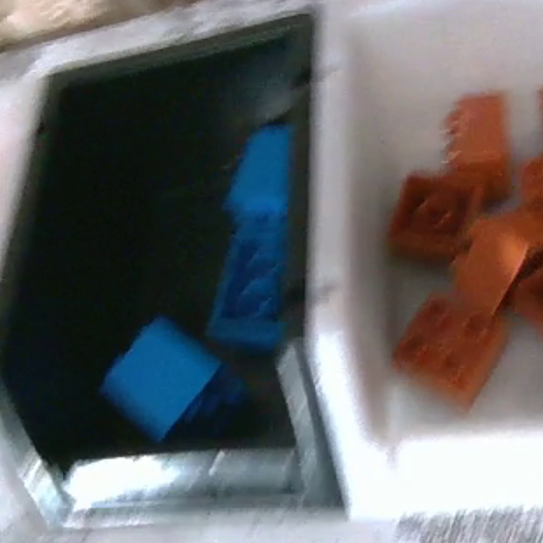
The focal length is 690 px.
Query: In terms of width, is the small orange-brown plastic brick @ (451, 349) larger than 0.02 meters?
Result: Yes.
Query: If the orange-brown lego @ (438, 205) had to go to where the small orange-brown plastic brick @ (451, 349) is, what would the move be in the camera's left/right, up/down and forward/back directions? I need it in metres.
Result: 0.00 meters to the right / 0.06 meters down / 0.02 meters back.
